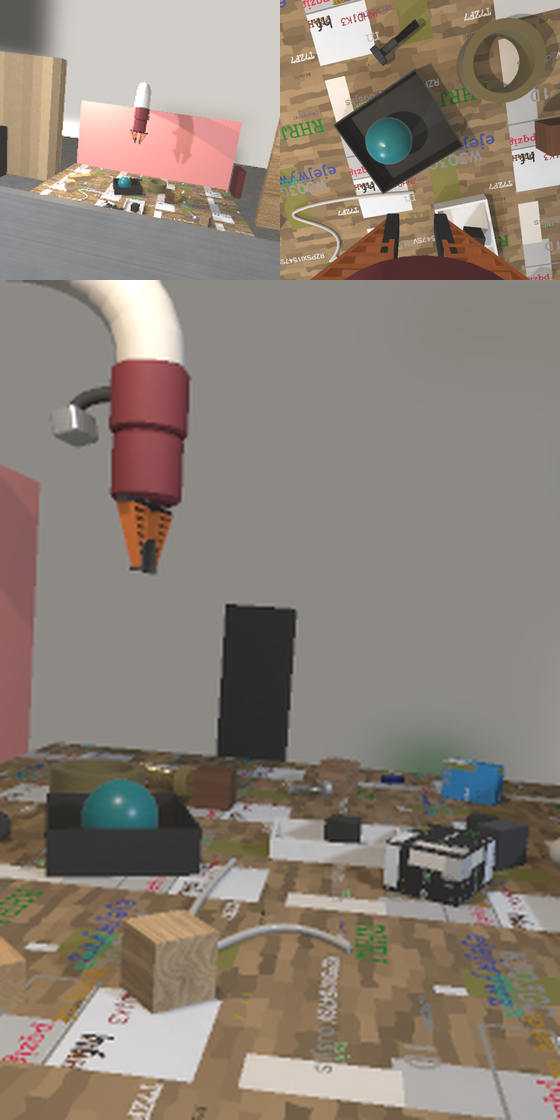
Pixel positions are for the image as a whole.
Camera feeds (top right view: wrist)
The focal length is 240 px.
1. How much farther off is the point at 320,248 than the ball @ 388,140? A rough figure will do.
115 mm.
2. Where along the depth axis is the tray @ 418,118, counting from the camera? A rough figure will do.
366 mm.
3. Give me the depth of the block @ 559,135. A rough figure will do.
336 mm.
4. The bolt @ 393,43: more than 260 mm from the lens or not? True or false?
True.
